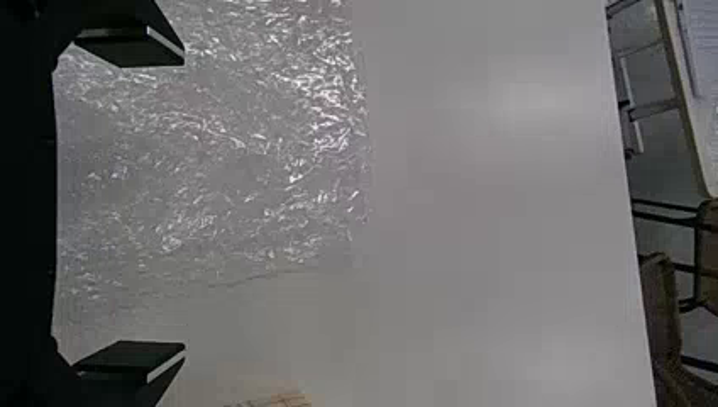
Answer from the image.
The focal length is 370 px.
The surface at (673, 129) is how far from the camera?
I'd estimate 223.9 cm.
Depth reading at the surface at (661, 138)?
Roughly 217.1 cm.
Report the depth value at the surface at (463, 187).
Depth: 33.6 cm.
How long would a straight line from the surface at (629, 360) to the surface at (664, 239) be?
Around 217.6 cm.
